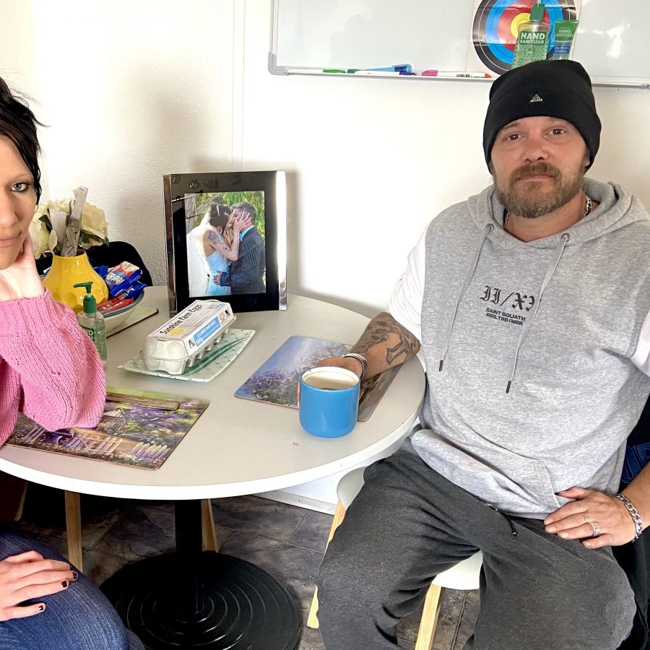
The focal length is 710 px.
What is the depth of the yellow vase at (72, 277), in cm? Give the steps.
Edge pixels: (67, 256), (99, 305)
True size ~ 12.4 cm
Size in pixels = sqrt((99 - 67)**2 + (305 - 256)**2) = 59 px
Distance = focal length * true size / size in pixels = 710 * 12.4 / 59 = 149.2 cm
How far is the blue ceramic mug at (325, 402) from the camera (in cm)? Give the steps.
Edge pixels: (328, 366), (328, 438)
True size ~ 12.1 cm
Size in pixels = 438 - 366 = 72 px
Distance = focal length * true size / size in pixels = 710 * 12.1 / 72 = 119.3 cm
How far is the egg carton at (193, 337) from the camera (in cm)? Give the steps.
Edge pixels: (146, 368), (230, 306)
True size ~ 20.9 cm
Size in pixels = sqrt((230 - 146)**2 + (368 - 306)**2) = 104 px
Distance = focal length * true size / size in pixels = 710 * 20.9 / 104 = 142.7 cm
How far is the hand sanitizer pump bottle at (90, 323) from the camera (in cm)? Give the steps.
Edge pixels: (79, 283), (104, 364)
True size ~ 16.8 cm
Size in pixels = sqrt((104 - 79)**2 + (364 - 283)**2) = 85 px
Distance = focal length * true size / size in pixels = 710 * 16.8 / 85 = 140.3 cm
